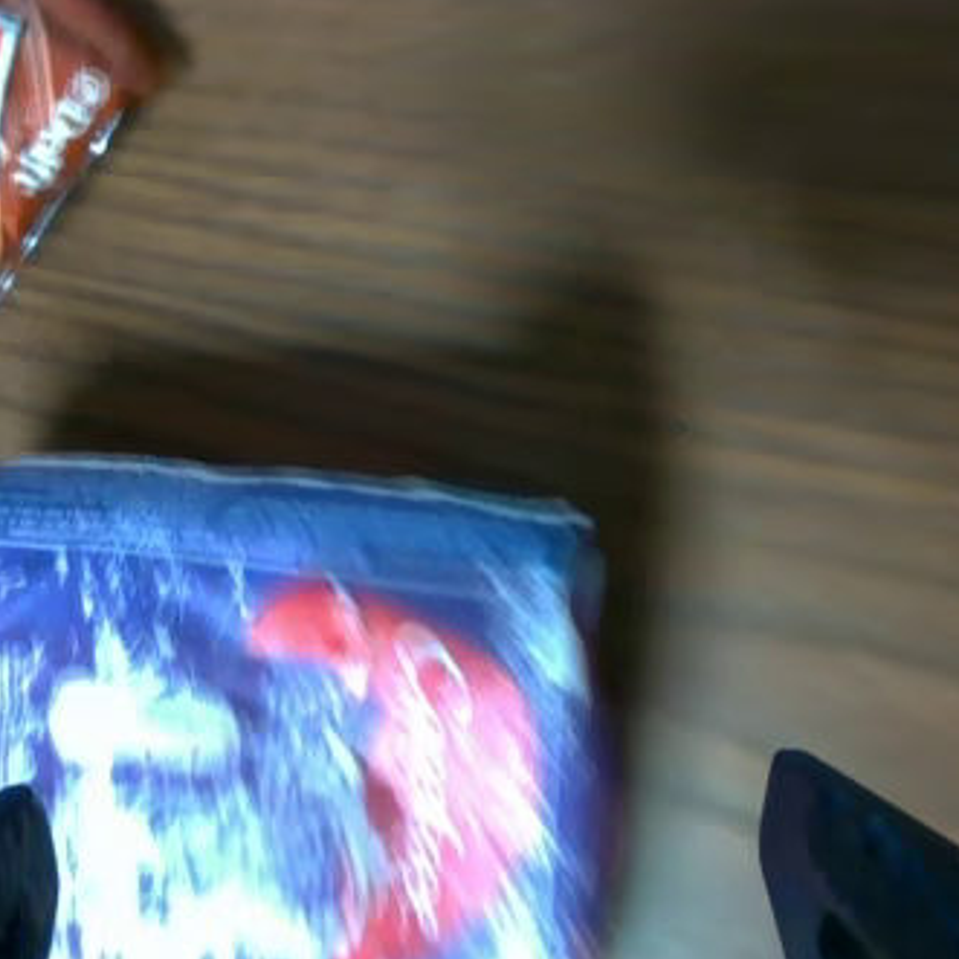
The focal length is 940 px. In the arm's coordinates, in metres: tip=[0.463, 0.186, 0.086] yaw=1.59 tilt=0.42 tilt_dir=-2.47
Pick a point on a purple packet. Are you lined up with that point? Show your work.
Purple packet: pixel (253, 656)
Going straight down, the gripper lands at: (443, 752)
Error right in the picture ≈ -0.027 m
Error up in the picture ≈ 0.011 m
Picture right, in the arm's axes = (cos(yaw), sin(yaw)) = (cos(1.59), sin(1.59)) = (-0.019, 1.000)
Picture up, in the arm's axes = (-sin(yaw), cos(yaw)) = (-1.000, -0.019)
Move = error right × picture right + error up × picture up = -0.027 × (-0.019, 1.000) + 0.011 × (-1.000, -0.019) = (-0.010, -0.027) m
Target = tip + move = (0.463, 0.186) + (-0.010, -0.027) = (0.453, 0.159) m
Distance to move = √((-0.010)² + (-0.027)²) = 0.029 m
Lined up (within 0.02 m)? 0.029 ≥ 0.02, so no
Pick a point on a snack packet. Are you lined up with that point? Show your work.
Snack packet: pixel (21, 65)
Going straight down, the gripper lands at: (443, 752)
Error right in the picture ≈ -0.080 m
Error up in the picture ≈ 0.104 m
Picture right, in the arm's axes = (cos(yaw), sin(yaw)) = (cos(1.59), sin(1.59)) = (-0.019, 1.000)
Picture up, in the arm's axes = (-sin(yaw), cos(yaw)) = (-1.000, -0.019)
Move = error right × picture right + error up × picture up = -0.080 × (-0.019, 1.000) + 0.104 × (-1.000, -0.019) = (-0.102, -0.082) m
Target = tip + move = (0.463, 0.186) + (-0.102, -0.082) = (0.361, 0.104) m
Distance to move = √((-0.102)² + (-0.082)²) = 0.131 m
Lined up (within 0.02 m)? 0.131 ≥ 0.02, so no
